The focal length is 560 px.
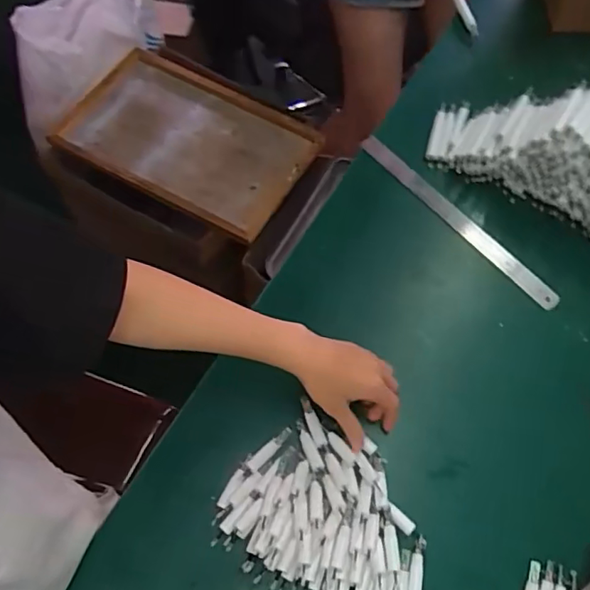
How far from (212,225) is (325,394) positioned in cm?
62.8

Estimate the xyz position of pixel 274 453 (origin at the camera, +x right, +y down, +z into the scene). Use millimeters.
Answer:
(-22, 166, 581)

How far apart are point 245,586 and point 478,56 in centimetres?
81.1

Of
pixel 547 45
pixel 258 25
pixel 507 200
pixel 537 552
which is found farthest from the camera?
pixel 258 25

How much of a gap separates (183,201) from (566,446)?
811 mm

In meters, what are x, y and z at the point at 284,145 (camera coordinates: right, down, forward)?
(-0.021, -0.312, 1.168)

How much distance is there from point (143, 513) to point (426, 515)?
11.40 inches

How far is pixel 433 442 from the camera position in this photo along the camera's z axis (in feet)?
1.957

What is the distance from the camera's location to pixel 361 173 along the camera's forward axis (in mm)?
732

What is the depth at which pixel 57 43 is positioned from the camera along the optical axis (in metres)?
1.208

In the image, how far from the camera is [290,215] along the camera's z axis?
110.3cm

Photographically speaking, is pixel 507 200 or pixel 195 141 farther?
pixel 195 141

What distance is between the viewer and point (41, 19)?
1317 millimetres

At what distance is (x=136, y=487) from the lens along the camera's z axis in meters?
0.579

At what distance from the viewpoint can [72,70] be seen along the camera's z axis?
4.045 feet

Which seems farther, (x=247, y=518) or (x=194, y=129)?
(x=194, y=129)

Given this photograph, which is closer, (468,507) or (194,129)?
(468,507)

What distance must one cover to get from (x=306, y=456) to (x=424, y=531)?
140 millimetres

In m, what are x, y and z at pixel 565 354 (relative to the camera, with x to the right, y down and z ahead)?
(0.318, 0.070, 0.645)

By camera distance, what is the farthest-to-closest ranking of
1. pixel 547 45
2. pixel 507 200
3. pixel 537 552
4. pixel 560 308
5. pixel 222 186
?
pixel 222 186 → pixel 547 45 → pixel 507 200 → pixel 560 308 → pixel 537 552

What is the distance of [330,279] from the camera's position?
67.4 cm

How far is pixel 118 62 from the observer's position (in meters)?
1.272

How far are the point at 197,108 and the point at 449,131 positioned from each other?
0.656 meters
